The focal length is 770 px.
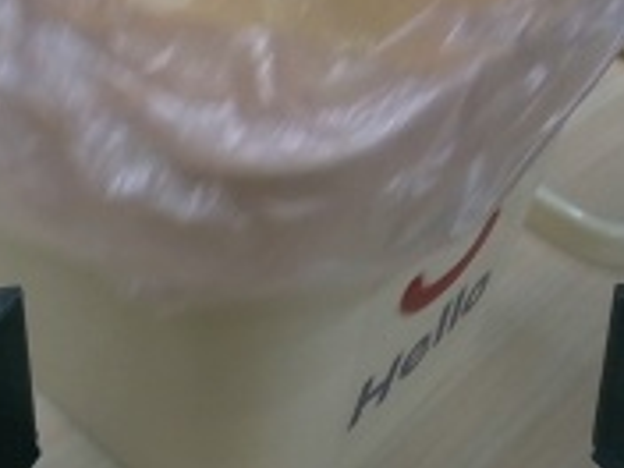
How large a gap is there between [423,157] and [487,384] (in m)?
0.154

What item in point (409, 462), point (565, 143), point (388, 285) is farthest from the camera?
point (565, 143)

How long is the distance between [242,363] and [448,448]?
0.117 metres

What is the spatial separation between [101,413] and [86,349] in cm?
3.2

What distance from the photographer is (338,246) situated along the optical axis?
14.1cm

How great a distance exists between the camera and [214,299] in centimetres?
14.5

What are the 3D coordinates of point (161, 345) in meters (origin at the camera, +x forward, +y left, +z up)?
(0.169, 0.034, -0.025)

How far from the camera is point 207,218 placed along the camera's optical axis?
129 mm

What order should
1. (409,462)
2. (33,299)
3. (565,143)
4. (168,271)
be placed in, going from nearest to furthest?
1. (168,271)
2. (33,299)
3. (409,462)
4. (565,143)

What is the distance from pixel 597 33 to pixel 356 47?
0.458 feet

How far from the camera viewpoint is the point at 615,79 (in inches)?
17.26

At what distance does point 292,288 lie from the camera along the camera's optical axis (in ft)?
0.478

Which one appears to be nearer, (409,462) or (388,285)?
(388,285)

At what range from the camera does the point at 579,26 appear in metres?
0.149

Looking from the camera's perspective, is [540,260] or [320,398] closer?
[320,398]

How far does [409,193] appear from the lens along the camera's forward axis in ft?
0.475

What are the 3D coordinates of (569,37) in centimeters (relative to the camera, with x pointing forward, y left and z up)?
(14.8, -4.7, 3.6)

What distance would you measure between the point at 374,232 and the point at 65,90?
0.200 ft

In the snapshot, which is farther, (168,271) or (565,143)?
(565,143)

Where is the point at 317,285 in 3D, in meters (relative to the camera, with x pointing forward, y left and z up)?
(0.148, -0.001, -0.010)

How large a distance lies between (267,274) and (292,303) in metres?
0.013

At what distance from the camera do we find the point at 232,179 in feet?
0.397

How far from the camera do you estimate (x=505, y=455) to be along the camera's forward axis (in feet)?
0.832
